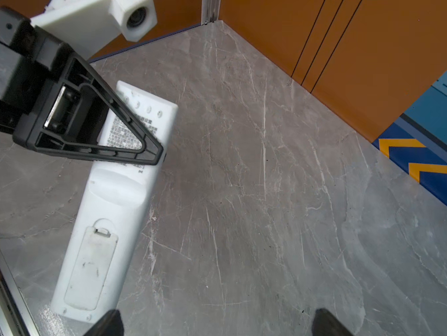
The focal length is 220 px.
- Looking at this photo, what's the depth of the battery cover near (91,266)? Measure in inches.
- The battery cover near (91,266) sits about 6.8 in away.
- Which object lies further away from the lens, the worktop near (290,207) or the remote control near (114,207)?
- The worktop is deeper.
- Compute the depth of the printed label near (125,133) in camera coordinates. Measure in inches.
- The depth is 6.7 in.
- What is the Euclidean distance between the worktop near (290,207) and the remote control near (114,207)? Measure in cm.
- About 33.3 cm apart.
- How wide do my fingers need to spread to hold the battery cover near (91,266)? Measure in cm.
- My estimate is 2.5 cm.
